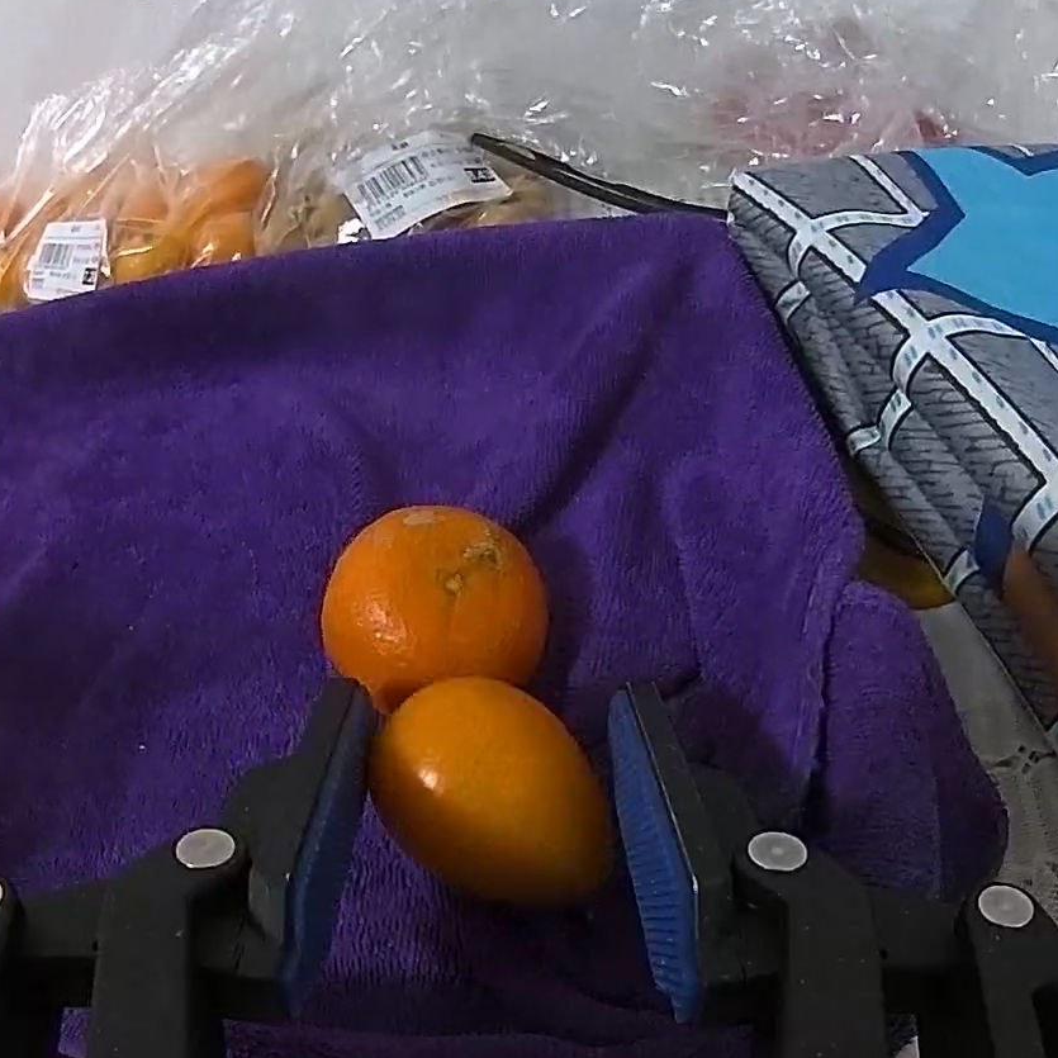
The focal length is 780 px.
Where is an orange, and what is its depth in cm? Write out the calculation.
Location: (435, 593)
Edges: (322, 624), (540, 579)
Span in pixels = sqrt((540 - 322)**2 + (624 - 579)**2) = 223 px
Actual span ~ 4.1 cm
Depth = focal length * actual span / span in pixels = 780 * 4.1 / 223 = 14.3 cm
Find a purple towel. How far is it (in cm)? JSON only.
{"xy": [96, 507], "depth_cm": 20.6}
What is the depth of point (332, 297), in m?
0.221
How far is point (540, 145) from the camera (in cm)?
25.0
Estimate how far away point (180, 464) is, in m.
0.213
